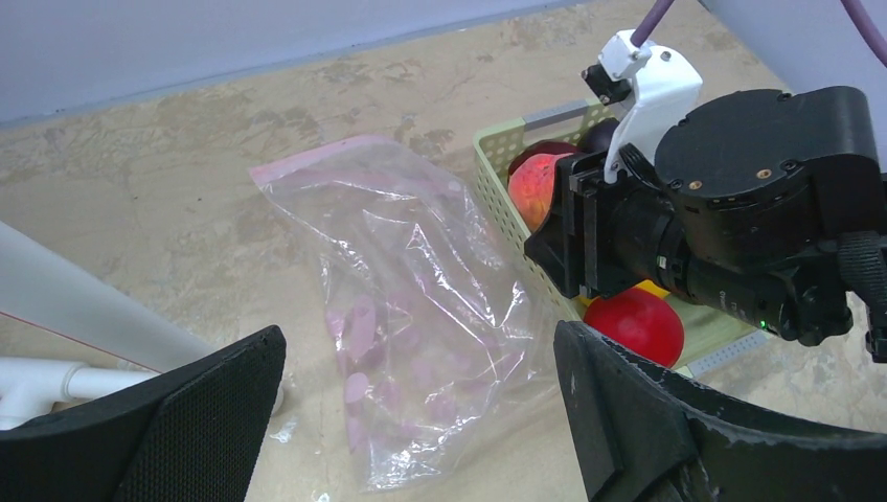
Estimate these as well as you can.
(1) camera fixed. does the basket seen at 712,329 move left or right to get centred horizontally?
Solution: left
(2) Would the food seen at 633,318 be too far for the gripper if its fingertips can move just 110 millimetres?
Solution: yes
